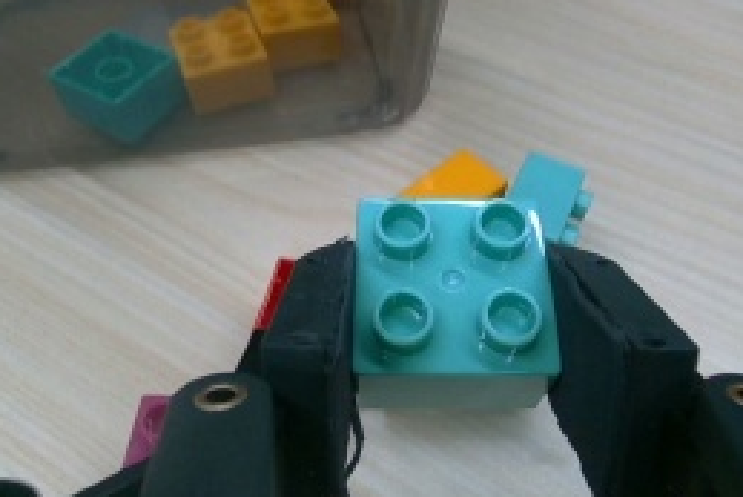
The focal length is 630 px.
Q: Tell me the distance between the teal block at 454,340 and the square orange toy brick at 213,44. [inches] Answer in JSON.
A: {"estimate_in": 5.6}
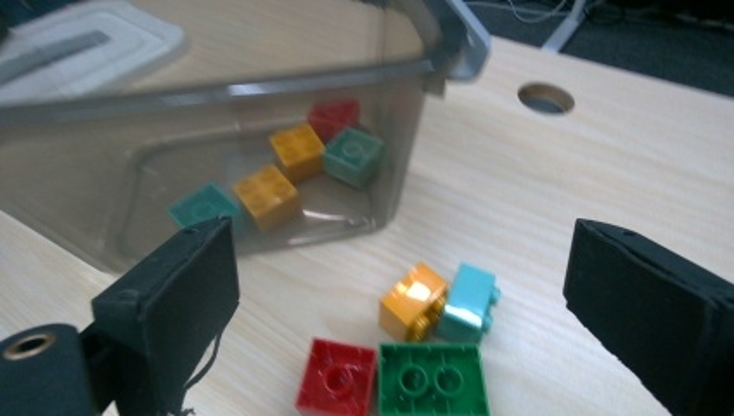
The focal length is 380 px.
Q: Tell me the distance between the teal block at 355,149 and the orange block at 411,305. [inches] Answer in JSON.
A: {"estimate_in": 3.2}
